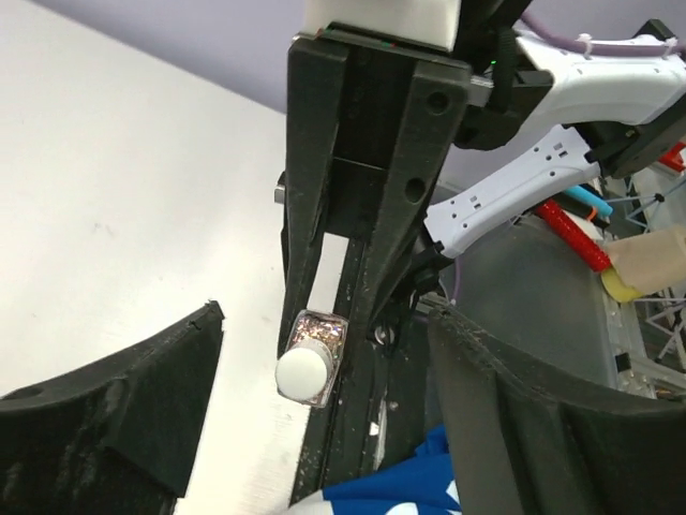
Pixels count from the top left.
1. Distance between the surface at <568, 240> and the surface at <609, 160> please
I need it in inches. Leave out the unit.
19.1
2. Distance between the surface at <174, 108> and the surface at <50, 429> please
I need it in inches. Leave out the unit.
28.0
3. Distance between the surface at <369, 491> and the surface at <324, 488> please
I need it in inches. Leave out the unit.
2.0
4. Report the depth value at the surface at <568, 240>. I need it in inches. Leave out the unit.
34.3
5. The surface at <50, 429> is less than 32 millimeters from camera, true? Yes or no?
No
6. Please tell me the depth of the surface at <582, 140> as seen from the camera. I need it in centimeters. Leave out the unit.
44.2
